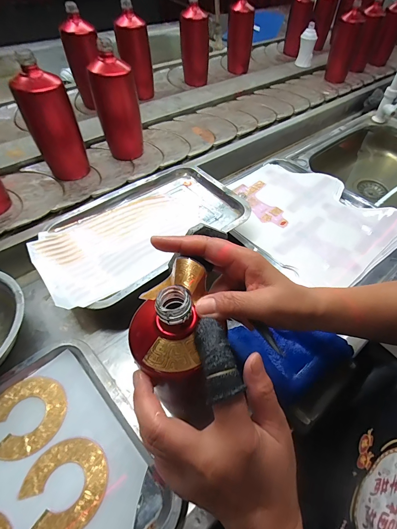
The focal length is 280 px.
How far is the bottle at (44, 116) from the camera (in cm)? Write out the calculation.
Edges: (22, 51), (78, 179)
Actual size ≈ 26.1 cm
Size in the image = sqrt((78 - 22)^2 + (179 - 51)^2) = 140 px
Depth = focal length * actual size / size in the image = 280 * 26.1 / 140 = 52.2 cm
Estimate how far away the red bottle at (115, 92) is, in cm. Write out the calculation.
Edges: (102, 38), (129, 161)
Actual size ≈ 25.6 cm
Size in the image = sqrt((129 - 102)^2 + (161 - 38)^2) = 126 px
Depth = focal length * actual size / size in the image = 280 * 25.6 / 126 = 56.9 cm
